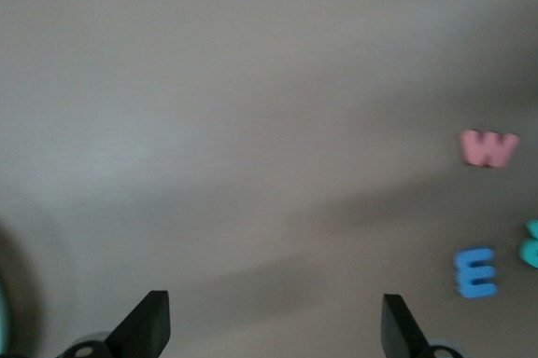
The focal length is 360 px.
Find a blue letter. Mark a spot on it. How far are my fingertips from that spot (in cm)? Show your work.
Where the fingertips would meet: at (276, 311), depth ≈ 16.4 cm
Blue letter: at (474, 275), depth ≈ 26.5 cm
Forward = object depth - fingertip depth = 26.5 - 16.4 = 10.1 cm
Right of the fingertips ≈ 13.9 cm
Down from the fingertips ≈ 1.2 cm
Distance = sqrt(forward^2 + right^2 + down^2) = sqrt(10.1^2 + 13.9^2 + 1.2^2) = 17.2 cm
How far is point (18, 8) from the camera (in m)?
0.258
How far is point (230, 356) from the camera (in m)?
0.288
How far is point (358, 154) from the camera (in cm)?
26.4
